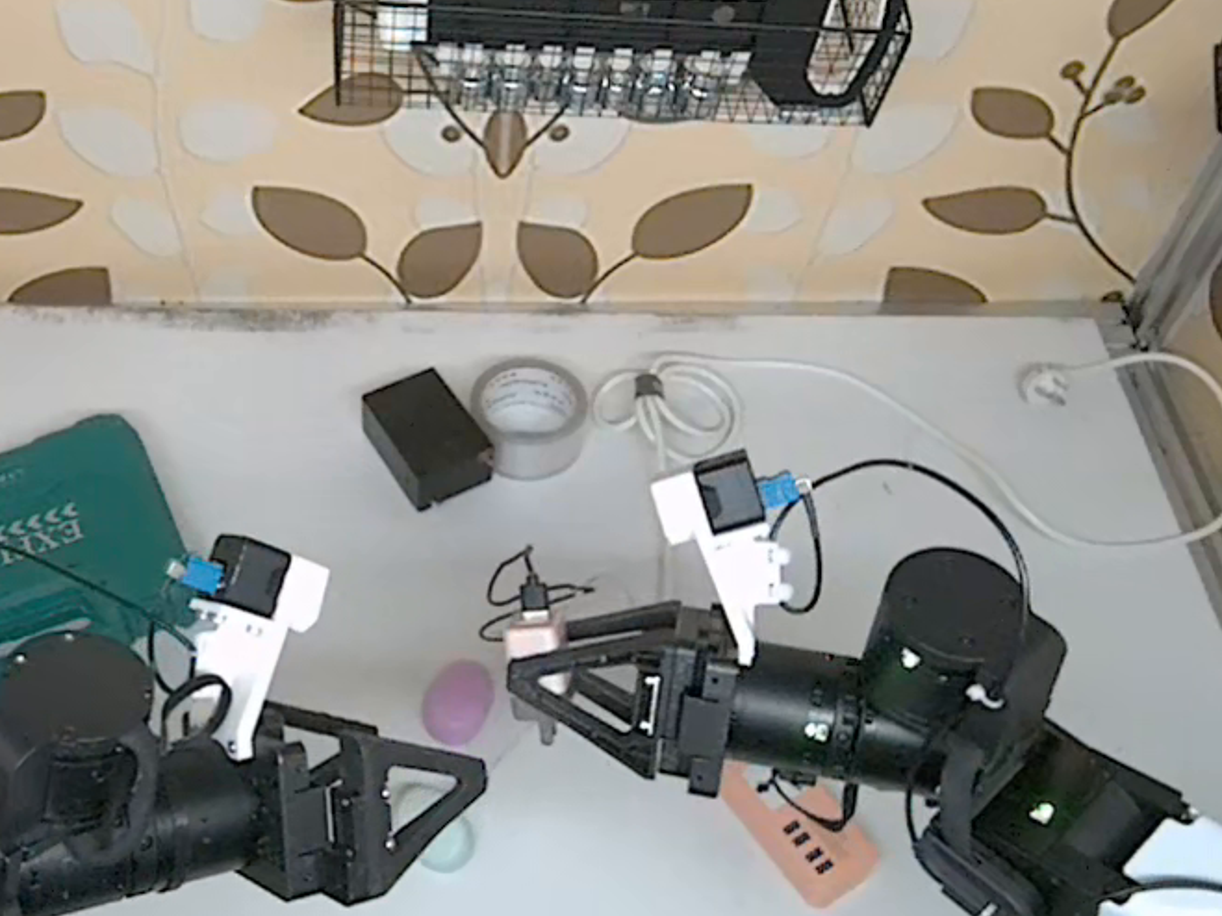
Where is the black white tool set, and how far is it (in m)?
(824, 17), 0.849 m
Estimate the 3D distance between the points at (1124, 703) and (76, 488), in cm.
79.7
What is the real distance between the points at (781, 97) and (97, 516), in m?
0.58
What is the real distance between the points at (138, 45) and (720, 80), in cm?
44.9
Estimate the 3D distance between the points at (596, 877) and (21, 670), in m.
0.53
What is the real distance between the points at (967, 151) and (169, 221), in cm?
67.4
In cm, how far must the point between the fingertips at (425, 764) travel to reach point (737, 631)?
15.9
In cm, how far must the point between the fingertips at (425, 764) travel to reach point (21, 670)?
22.2
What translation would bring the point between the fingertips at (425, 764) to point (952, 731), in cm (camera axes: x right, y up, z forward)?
21.7, 3.2, -8.0
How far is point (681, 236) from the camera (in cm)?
120.5
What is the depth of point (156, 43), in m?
1.05
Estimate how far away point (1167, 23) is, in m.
1.03
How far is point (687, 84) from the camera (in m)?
0.90
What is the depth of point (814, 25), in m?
0.86
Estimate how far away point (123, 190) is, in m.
1.17
